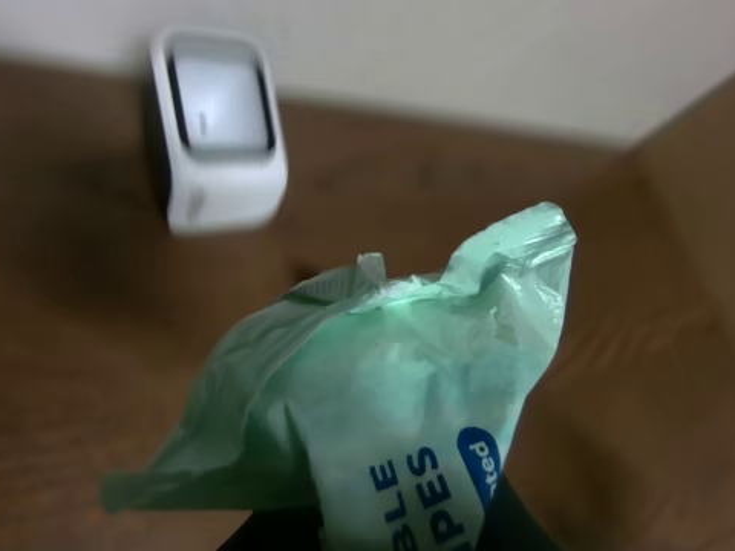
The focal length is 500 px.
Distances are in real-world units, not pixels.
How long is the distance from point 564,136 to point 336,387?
76.8cm

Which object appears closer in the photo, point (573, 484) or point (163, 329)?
point (163, 329)

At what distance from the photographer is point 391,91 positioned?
55.5cm

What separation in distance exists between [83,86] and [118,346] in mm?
205

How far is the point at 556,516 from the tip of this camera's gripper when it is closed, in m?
0.433

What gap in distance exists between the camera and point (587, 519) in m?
0.464

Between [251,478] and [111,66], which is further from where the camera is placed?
[111,66]

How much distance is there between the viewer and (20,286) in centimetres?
30.6

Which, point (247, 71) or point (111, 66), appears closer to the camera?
point (247, 71)

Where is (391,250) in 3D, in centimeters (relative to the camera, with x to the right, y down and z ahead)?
(2.3, -2.4, 47.2)

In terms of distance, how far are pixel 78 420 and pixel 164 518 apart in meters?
0.077

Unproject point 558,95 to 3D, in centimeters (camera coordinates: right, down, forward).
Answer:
(26.1, -24.6, 67.2)

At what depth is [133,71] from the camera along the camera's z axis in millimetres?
405

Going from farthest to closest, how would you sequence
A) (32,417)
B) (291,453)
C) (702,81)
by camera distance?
(702,81), (32,417), (291,453)

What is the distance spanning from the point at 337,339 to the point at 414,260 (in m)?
0.405

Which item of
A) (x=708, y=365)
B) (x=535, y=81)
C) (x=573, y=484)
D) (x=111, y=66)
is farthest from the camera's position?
(x=708, y=365)

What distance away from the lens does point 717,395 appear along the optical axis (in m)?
0.675

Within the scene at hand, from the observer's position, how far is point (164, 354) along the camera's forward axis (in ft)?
1.091

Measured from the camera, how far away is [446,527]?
6.1 centimetres

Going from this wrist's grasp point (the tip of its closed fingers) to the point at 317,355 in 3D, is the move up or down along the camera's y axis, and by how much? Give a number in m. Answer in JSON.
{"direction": "up", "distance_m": 0.021}

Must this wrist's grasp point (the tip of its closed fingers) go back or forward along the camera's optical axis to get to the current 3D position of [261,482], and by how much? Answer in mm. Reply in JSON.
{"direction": "back", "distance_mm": 17}

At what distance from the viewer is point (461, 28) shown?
0.499 m

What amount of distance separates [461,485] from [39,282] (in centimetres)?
32.8

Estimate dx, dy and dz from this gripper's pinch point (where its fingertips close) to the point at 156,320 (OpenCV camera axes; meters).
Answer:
(-0.143, -0.003, 0.244)

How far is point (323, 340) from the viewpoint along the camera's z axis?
8.1 cm

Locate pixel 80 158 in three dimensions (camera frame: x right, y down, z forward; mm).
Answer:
(-204, -83, 355)

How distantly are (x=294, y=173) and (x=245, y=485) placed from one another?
1.293 feet
